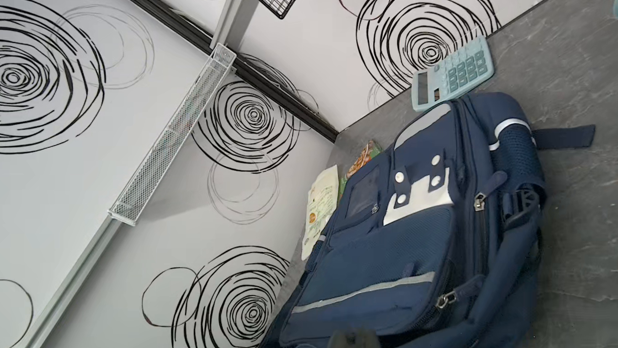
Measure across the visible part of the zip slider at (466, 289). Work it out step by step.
Physical span ≈ 4.5 cm
Edges: (436, 308), (483, 280)
Span in the image = √((483 − 436)² + (308 − 280)²) = 55 px
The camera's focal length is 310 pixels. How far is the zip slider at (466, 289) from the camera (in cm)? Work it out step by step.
Distance = focal length × physical span ÷ span in the image = 310 × 4.5 ÷ 55 = 25.4 cm
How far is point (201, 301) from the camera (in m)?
0.725
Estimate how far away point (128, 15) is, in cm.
76.3
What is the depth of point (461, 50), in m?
0.578
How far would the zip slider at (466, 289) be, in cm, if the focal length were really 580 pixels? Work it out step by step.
Distance = focal length × physical span ÷ span in the image = 580 × 4.5 ÷ 55 = 47.5 cm
